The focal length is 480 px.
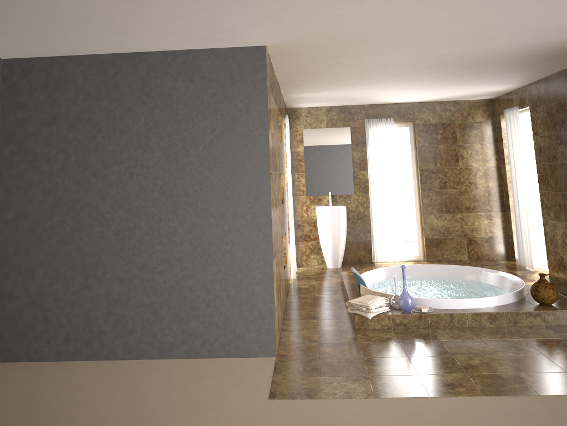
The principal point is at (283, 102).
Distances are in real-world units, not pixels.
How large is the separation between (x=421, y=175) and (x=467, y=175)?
73cm

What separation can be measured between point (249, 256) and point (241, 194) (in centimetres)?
49

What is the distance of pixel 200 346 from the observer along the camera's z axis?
12.4 ft

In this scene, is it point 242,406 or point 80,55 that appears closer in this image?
point 242,406

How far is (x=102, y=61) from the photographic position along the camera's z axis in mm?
4166

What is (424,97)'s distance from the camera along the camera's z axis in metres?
7.30

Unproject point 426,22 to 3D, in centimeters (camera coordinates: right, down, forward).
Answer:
(108, -61, 364)

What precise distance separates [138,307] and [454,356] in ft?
8.12

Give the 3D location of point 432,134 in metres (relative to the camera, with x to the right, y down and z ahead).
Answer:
(2.40, 0.51, 7.69)

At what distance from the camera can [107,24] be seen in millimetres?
3417

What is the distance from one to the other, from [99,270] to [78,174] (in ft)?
2.64

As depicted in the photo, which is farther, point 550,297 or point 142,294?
point 550,297

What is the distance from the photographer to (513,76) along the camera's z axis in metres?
5.93

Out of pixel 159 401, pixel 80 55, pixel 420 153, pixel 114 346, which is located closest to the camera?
pixel 159 401

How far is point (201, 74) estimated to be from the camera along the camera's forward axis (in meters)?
4.10

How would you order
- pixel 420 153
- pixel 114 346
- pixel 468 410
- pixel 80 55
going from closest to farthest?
pixel 468 410 → pixel 114 346 → pixel 80 55 → pixel 420 153

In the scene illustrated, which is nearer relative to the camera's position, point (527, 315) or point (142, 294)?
point (142, 294)

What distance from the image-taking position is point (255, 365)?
11.7ft

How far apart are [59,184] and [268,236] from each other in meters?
1.81

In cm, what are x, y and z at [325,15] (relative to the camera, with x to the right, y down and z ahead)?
(30, -62, 340)

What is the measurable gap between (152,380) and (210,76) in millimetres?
2318

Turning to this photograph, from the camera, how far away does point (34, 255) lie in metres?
3.95

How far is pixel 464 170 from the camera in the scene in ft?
24.9
